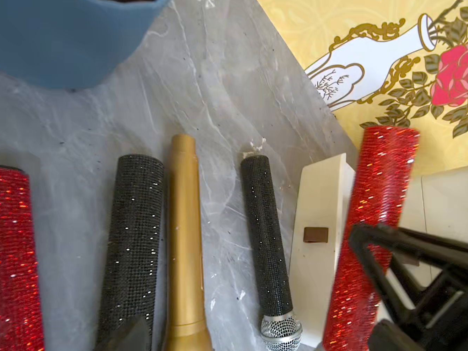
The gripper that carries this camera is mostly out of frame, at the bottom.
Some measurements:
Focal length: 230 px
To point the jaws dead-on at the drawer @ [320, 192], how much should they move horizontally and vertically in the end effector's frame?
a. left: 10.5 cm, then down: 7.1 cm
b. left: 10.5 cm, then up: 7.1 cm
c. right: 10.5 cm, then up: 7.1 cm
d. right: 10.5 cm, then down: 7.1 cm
d
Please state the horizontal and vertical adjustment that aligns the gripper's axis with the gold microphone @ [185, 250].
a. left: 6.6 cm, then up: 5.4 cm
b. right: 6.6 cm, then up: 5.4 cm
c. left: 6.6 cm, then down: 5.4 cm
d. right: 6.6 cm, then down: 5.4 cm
c
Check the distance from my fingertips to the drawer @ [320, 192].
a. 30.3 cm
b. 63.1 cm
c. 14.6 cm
a
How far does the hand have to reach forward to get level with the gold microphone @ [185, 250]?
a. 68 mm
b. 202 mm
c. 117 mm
c
